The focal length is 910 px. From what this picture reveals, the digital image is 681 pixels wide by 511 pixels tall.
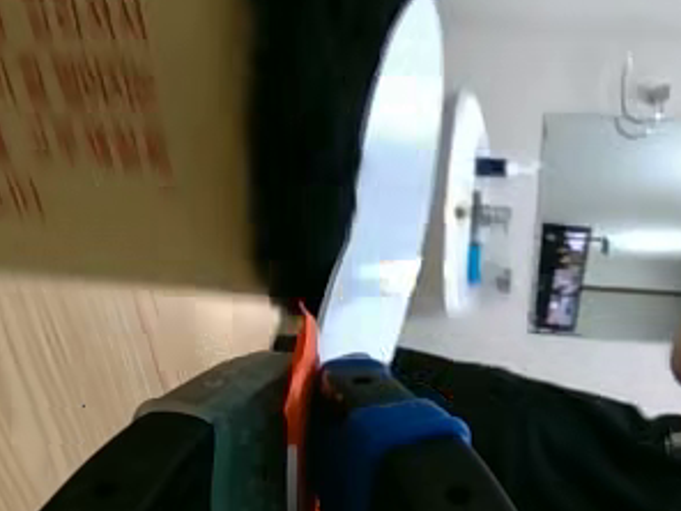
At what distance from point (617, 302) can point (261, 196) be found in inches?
101.65

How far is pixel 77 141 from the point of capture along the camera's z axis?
0.128 metres

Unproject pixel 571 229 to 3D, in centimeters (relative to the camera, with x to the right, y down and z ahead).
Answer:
(66.8, -7.4, 259.5)

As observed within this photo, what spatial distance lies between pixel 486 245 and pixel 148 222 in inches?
97.04

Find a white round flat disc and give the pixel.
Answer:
[385,189]

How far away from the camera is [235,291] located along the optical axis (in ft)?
0.450

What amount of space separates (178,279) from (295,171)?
0.092 feet

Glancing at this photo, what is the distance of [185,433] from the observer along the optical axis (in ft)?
0.313

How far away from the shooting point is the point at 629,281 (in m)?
2.569

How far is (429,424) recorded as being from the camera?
0.103 m

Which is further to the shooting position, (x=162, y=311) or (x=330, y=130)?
(x=162, y=311)

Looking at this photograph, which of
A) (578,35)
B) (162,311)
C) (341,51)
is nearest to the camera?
(341,51)

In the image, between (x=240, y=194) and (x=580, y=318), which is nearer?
(x=240, y=194)

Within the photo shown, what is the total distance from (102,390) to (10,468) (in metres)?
0.055

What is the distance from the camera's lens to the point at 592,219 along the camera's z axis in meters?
2.587

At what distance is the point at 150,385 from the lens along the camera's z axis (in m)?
0.351

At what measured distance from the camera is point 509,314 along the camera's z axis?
254.0 centimetres

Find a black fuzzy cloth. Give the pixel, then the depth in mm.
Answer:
(330,5), 112 mm

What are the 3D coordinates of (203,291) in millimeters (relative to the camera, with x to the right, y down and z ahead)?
(-21, 6, 139)
